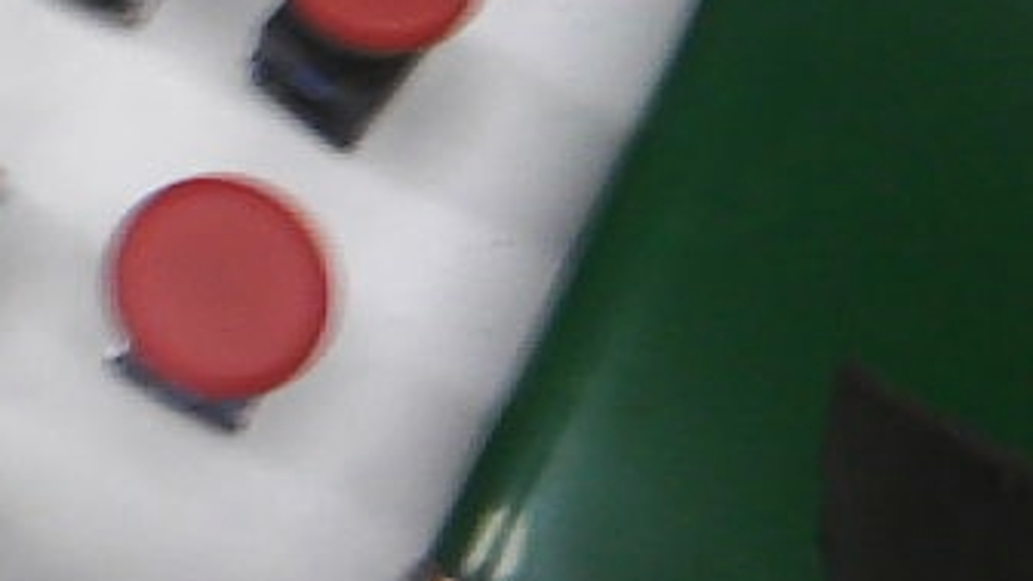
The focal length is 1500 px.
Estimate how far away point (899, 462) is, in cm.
10.1
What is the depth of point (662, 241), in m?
0.26
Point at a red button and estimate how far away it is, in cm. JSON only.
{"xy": [219, 281], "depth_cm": 25.0}
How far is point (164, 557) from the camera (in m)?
0.31
